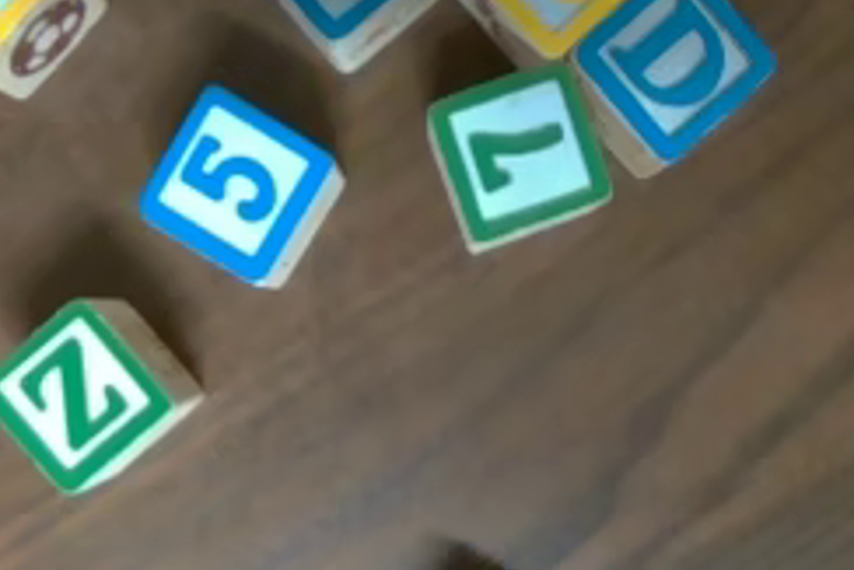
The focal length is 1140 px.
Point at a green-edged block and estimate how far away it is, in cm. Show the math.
Position in the image: (512, 131)
Edge pixels: (447, 181), (592, 128)
Size in the image = sqrt((592 - 447)^2 + (181 - 128)^2) = 154 px
Actual size: about 3.1 cm
Distance = focal length * actual size / size in the image = 1140 * 3.1 / 154 = 22.9 cm
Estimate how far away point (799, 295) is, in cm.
26.1
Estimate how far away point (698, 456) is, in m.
0.263
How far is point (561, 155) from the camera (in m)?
0.227
